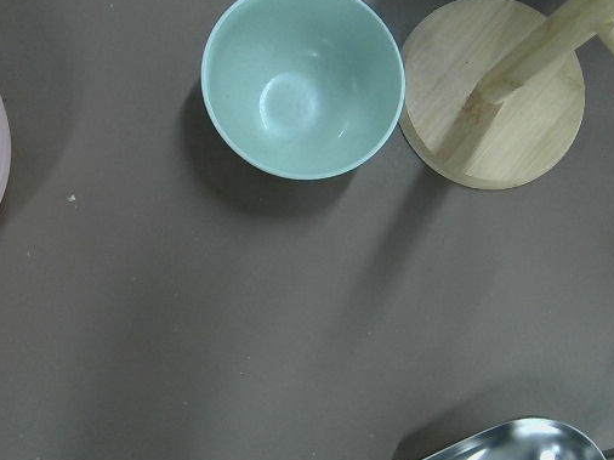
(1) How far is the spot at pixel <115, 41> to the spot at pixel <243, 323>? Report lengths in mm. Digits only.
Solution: 227
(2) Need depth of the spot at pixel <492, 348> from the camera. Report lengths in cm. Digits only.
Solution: 42.1
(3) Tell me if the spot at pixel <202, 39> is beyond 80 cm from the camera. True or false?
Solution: False
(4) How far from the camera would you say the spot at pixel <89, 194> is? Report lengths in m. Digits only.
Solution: 0.397
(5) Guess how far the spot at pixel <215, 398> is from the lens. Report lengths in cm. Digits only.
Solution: 39.2
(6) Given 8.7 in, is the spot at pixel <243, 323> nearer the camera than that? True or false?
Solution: False
